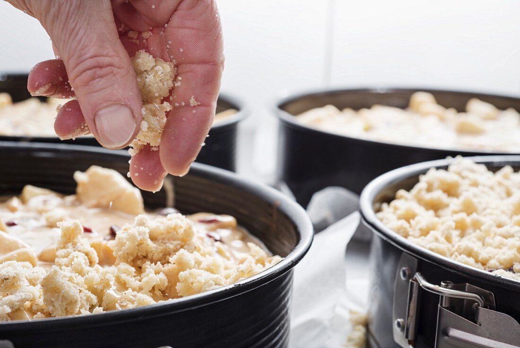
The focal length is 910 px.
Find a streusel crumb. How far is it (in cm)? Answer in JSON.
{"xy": [152, 97], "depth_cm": 32.0}
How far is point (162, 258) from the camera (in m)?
0.337
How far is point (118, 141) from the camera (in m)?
0.293
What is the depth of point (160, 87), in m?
0.321
